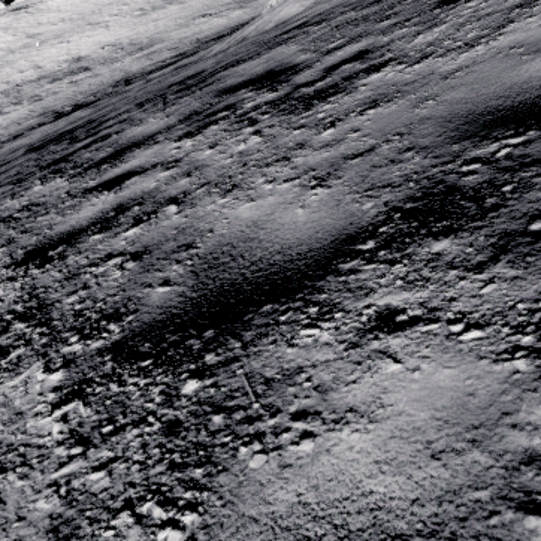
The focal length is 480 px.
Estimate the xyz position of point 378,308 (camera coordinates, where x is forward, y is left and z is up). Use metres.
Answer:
(1.37, -0.32, -0.10)

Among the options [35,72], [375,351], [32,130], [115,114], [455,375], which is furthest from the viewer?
[35,72]

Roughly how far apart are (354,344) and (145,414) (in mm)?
662

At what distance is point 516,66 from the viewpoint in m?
2.26

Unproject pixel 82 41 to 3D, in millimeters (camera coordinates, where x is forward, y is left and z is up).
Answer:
(52390, 20305, 25379)

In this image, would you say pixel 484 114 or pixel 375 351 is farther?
pixel 484 114

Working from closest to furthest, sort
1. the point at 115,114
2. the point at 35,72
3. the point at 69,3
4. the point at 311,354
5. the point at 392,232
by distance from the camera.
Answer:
1. the point at 311,354
2. the point at 392,232
3. the point at 115,114
4. the point at 35,72
5. the point at 69,3

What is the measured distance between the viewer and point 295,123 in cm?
329

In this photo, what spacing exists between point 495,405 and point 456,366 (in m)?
0.13

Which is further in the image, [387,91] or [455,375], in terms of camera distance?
[387,91]

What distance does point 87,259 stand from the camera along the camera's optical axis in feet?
9.72

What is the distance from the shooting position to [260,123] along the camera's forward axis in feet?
12.1

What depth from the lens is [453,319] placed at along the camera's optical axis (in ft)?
3.93

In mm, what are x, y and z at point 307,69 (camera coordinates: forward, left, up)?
(4455, -365, 1982)

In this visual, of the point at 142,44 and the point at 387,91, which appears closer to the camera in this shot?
the point at 387,91

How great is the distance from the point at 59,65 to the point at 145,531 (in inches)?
2190

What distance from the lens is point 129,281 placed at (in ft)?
7.87

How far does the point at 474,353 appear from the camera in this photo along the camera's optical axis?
3.57 ft

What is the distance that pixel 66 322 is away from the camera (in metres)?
2.36

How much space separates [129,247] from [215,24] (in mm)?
39669

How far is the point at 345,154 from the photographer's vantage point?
2.39m

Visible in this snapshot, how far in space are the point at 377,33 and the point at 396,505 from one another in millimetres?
4436

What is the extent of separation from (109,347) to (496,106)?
193cm
